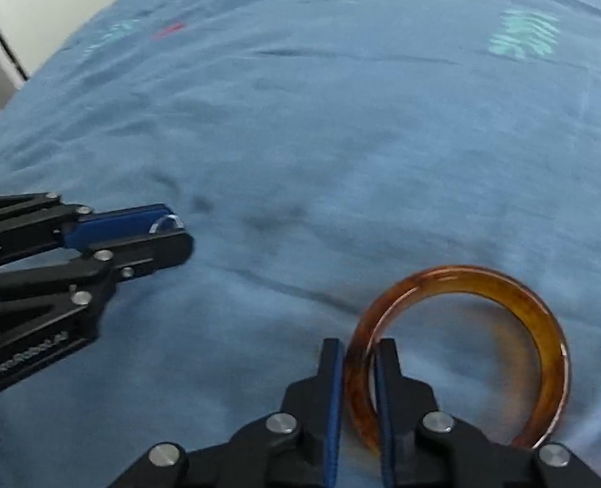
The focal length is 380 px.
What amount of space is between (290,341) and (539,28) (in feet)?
0.93

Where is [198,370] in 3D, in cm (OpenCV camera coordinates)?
(-4.3, 5.1, 14.6)

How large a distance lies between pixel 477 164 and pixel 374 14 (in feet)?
0.59

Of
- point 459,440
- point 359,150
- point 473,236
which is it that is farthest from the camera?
point 359,150

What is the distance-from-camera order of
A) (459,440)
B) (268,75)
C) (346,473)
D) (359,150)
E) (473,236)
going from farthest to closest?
(268,75)
(359,150)
(473,236)
(346,473)
(459,440)

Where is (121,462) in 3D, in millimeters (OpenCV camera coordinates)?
(-84, 95, 135)

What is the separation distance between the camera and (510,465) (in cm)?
6.0

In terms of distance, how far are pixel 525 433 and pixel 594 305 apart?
0.190 ft

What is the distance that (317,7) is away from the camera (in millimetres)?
290

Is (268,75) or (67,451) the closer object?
(67,451)

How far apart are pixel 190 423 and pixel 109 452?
0.05 m

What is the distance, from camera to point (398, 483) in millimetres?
62

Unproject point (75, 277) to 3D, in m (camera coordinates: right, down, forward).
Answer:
(-0.086, 0.012, 0.125)

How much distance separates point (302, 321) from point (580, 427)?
0.361 ft

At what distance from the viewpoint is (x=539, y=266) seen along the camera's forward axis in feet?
0.42

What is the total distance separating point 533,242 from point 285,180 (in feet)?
0.38

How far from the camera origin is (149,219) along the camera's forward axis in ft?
0.59

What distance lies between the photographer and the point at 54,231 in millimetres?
159

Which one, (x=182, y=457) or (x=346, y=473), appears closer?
(x=182, y=457)

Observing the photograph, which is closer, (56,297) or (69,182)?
(56,297)

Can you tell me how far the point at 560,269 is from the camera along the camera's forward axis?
0.404 feet

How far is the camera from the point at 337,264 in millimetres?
152

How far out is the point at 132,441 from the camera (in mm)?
139
